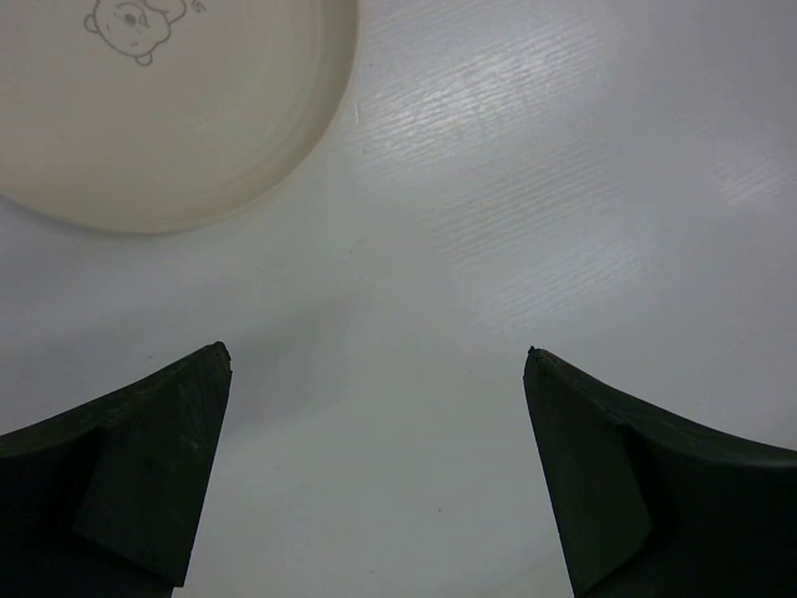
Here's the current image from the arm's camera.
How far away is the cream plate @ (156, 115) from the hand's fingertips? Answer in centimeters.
17.1
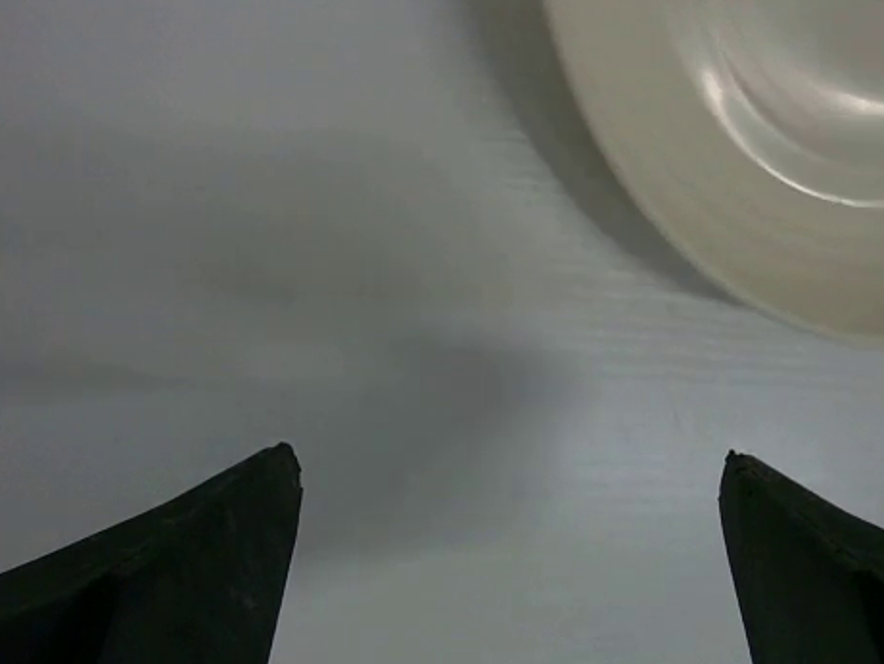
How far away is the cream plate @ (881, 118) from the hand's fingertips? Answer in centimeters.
12.1
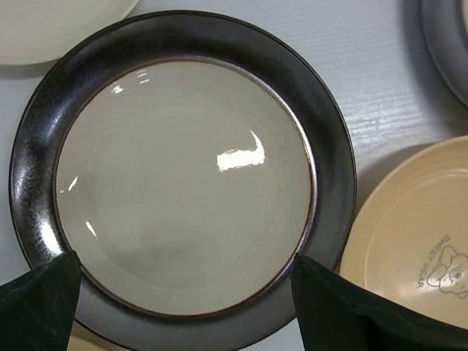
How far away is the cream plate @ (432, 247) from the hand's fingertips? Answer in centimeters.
22.3
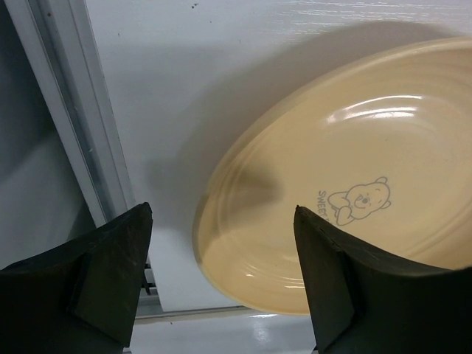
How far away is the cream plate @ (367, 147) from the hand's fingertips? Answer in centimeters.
8.1
